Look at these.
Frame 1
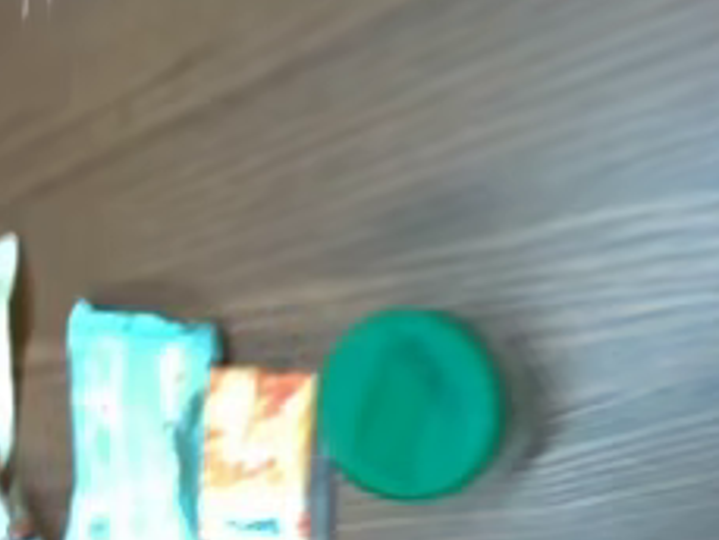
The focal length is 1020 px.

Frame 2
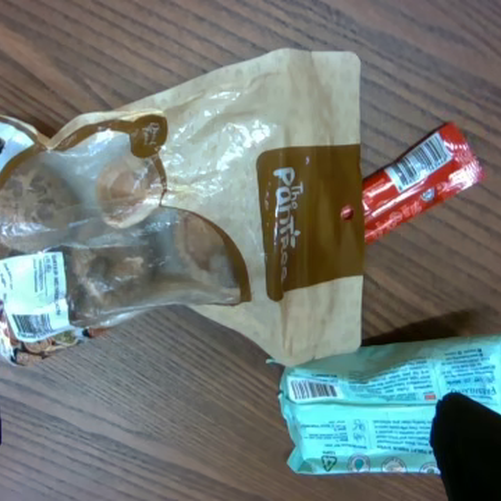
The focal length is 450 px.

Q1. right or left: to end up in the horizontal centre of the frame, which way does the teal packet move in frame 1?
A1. Right

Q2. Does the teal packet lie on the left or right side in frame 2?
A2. Right

